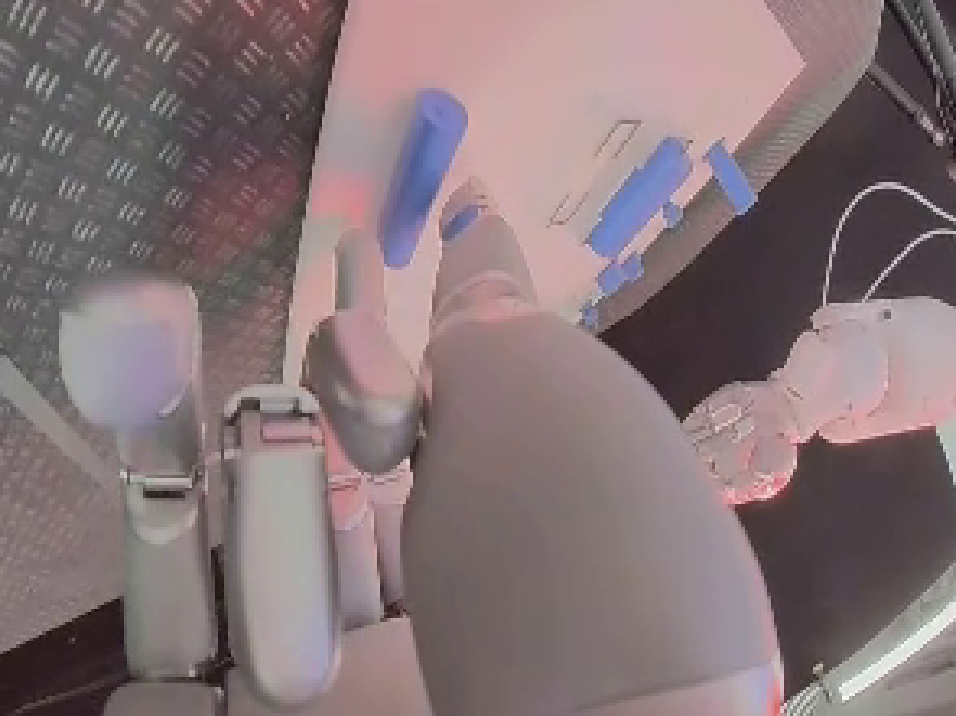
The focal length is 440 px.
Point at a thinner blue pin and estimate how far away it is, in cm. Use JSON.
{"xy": [437, 125], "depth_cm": 10.4}
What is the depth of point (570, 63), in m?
0.130
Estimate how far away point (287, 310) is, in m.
0.162
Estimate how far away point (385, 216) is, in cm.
13.3
